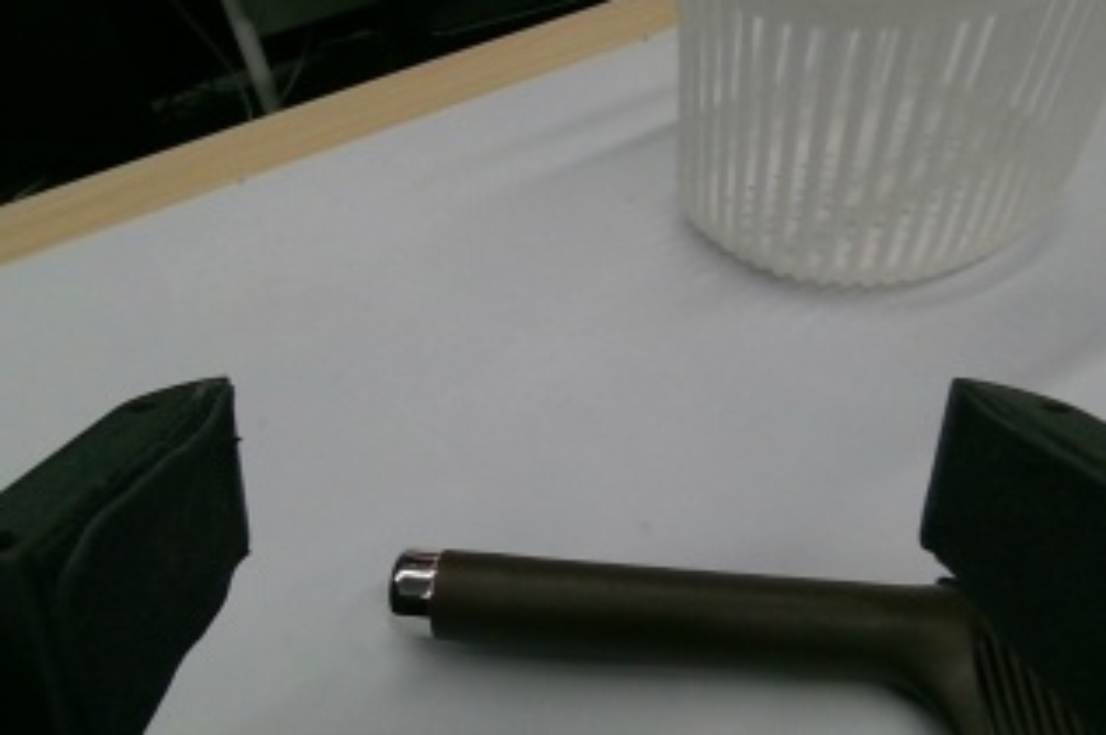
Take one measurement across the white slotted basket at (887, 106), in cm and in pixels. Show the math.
Actual size ≈ 11.5 cm
Edge pixels: (680, 136), (1086, 136)
Size in pixels = 1086 - 680 = 406 px
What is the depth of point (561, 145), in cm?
30.7
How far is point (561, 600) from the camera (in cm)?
15.5
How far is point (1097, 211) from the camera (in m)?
0.24
